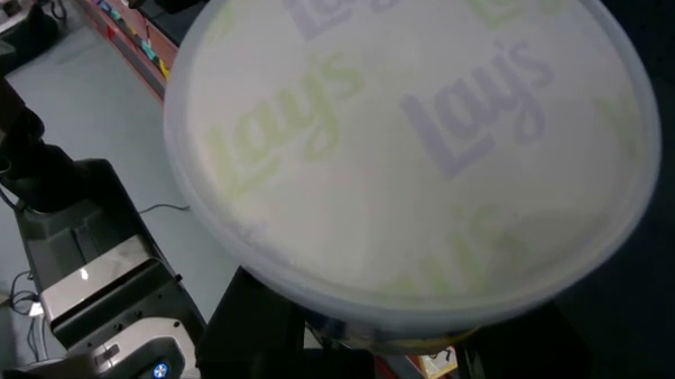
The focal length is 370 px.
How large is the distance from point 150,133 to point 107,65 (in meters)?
0.741

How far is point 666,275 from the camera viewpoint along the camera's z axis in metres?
0.248

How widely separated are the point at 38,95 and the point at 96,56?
0.398 m

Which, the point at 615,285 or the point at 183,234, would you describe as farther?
the point at 183,234

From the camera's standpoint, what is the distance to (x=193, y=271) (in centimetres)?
140.4

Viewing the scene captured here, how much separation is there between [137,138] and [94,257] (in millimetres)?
1471

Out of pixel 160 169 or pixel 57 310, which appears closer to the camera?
pixel 57 310

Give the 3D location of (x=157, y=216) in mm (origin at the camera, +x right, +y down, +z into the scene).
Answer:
(-768, 118, 1569)

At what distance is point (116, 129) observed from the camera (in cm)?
185.8

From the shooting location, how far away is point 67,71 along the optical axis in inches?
87.68

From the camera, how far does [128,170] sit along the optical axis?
1695 mm

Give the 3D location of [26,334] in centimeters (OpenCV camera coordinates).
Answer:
(-116.7, 54.5, 138.3)

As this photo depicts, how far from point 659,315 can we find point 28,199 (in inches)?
27.93

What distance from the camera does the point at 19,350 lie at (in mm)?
1358

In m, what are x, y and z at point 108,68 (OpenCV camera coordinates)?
(-1.332, -0.700, 2.138)

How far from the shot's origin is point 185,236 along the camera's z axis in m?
1.490

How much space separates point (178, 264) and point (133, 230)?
979mm

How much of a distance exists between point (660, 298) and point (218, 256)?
53.31 inches

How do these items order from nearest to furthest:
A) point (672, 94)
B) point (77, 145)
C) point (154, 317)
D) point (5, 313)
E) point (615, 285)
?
point (615, 285) → point (672, 94) → point (154, 317) → point (5, 313) → point (77, 145)

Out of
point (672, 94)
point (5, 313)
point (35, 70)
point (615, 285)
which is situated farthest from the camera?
point (35, 70)

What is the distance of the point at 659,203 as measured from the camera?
27.8 cm

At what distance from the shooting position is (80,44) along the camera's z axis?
7.715ft

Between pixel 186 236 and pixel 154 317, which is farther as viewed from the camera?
pixel 186 236
